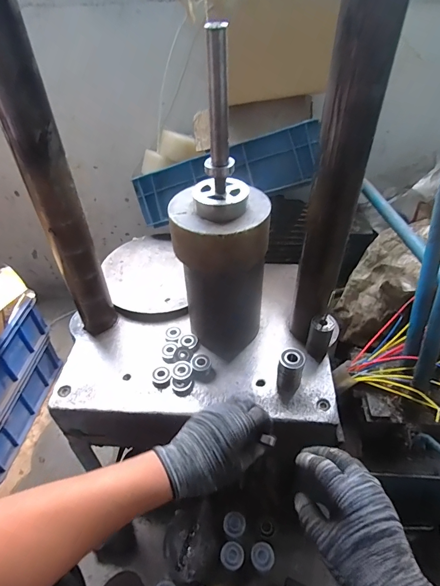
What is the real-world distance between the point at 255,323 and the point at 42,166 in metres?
0.407

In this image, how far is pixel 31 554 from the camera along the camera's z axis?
0.347 meters

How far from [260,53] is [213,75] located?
38.5 cm

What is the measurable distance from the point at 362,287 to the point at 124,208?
77.8 centimetres

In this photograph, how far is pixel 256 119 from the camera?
770 mm

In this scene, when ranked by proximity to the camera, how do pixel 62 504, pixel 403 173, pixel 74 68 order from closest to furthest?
pixel 62 504, pixel 74 68, pixel 403 173

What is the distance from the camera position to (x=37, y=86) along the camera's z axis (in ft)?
1.404

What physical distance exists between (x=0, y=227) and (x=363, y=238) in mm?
1180

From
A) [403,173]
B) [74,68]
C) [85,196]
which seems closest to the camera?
[74,68]

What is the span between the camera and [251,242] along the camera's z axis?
50.5 cm

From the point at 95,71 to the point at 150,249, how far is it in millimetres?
506

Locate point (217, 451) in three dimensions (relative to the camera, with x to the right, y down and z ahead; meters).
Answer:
(-0.002, 0.189, 0.434)

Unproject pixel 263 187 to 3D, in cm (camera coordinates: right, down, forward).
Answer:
(9.5, -22.8, 78.5)

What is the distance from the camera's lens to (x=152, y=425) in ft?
2.259

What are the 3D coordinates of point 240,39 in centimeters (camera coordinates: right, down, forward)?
(4.0, -49.3, 70.8)

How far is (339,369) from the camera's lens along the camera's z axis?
27.78 inches

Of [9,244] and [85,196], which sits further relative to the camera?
[9,244]

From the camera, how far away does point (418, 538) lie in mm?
791

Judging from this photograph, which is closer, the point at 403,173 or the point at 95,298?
the point at 95,298

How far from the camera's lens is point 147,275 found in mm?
782

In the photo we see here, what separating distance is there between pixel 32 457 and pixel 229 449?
0.783 m

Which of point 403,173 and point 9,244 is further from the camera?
point 9,244

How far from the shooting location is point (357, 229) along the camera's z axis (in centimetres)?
95.5
